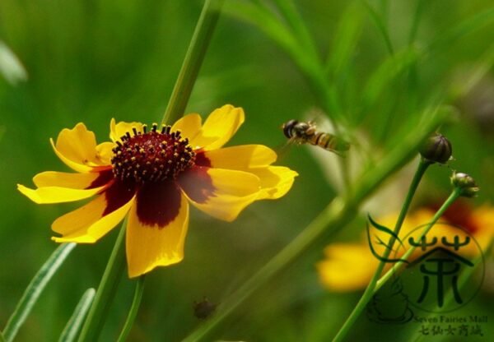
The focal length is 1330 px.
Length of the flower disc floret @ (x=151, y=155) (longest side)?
1.0 centimeters
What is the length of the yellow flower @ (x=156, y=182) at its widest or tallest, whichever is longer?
3.2 centimeters
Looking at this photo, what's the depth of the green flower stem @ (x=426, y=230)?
16.1 centimeters
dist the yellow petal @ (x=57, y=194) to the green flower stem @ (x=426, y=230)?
4.4 centimeters
